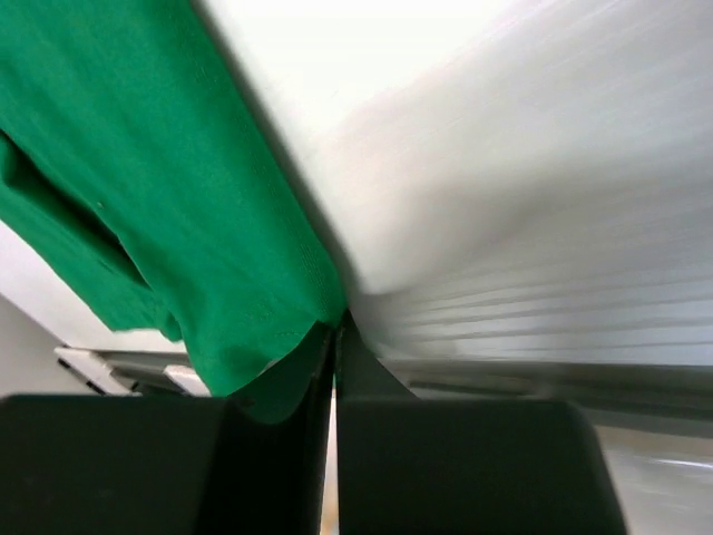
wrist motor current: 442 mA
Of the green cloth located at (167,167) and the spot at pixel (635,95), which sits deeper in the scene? The green cloth located at (167,167)
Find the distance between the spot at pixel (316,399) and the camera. 7.8 centimeters
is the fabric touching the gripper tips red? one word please green
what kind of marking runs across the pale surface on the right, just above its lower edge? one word lines
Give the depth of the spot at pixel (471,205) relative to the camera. 8.7 centimeters
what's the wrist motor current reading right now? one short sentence the wrist motor current is 442 mA.
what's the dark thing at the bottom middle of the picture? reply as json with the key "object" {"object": "gripper"}
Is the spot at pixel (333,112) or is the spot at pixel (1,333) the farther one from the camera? The spot at pixel (1,333)
